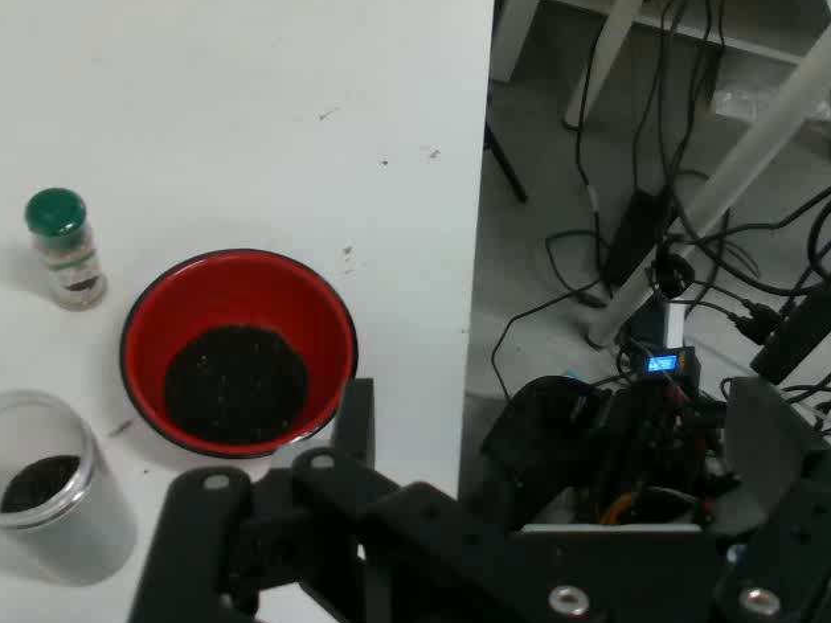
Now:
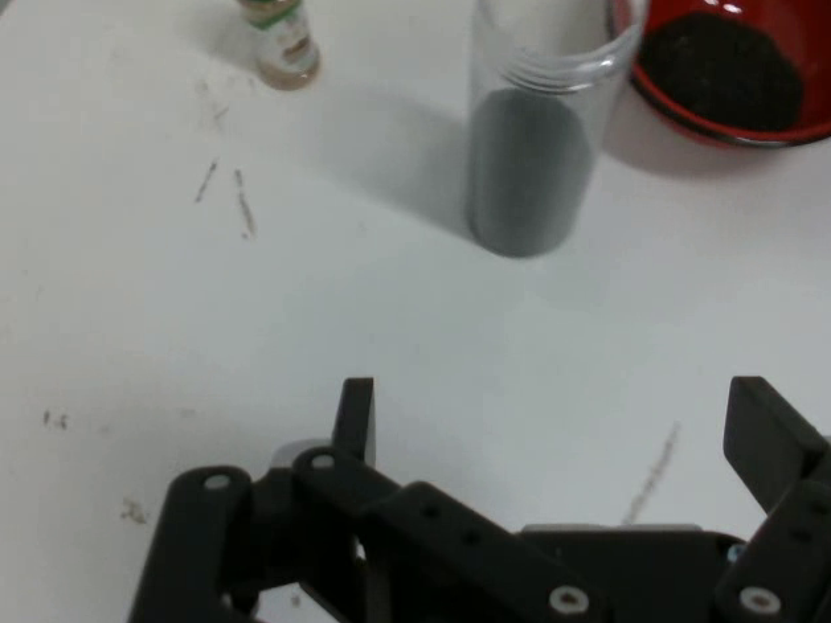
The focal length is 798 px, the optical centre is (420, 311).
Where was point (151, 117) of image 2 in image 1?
out of view
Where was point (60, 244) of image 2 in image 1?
out of view
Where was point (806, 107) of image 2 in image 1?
[311, 389]
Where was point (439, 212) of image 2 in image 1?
[13, 559]
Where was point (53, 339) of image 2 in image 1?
out of view
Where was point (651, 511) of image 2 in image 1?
out of view
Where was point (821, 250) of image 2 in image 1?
hidden
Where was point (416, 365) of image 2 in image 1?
out of view
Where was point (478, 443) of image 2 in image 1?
out of view
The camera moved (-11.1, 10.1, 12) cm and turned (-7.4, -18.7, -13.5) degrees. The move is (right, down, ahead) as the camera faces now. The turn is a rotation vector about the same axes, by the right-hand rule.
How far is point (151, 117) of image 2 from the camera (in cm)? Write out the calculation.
In image 1: out of view, so can't triangulate
Depth ~ 49.0 cm
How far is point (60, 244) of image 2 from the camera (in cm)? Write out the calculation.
In image 1: out of view, so can't triangulate
Depth ~ 46.5 cm
